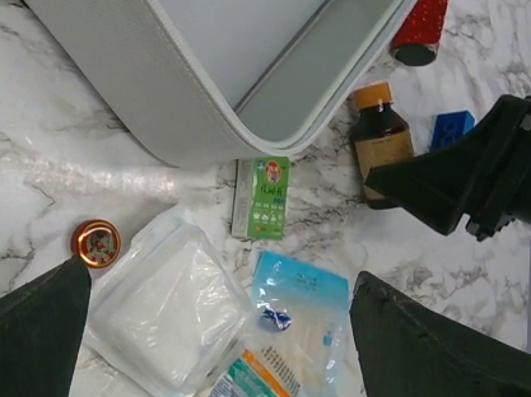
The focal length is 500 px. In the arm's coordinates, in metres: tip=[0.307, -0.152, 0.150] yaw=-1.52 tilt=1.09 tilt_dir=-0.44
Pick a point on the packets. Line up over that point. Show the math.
Packets: pixel (167, 316)
Spot straight below the gripper: (39, 262)
Offset right in the image: about 0.063 m
Offset up in the image: about -0.030 m
Image right, in the arm's axes = (cos(yaw), sin(yaw)) = (cos(-1.52), sin(-1.52)) = (0.051, -0.999)
Image up, in the arm's axes = (-sin(yaw), cos(yaw)) = (0.999, 0.051)
Move = offset right * image right + offset up * image up = 0.063 * (0.051, -0.999) + (-0.030) * (0.999, 0.051) = (-0.027, -0.064) m
New position = tip + move = (0.307, -0.152) + (-0.027, -0.064) = (0.280, -0.216) m
Length of the move = sqrt((-0.027)^2 + (-0.064)^2) = 0.069 m
Lined up already (within 0.02 m)? 0.069 >= 0.02, so no
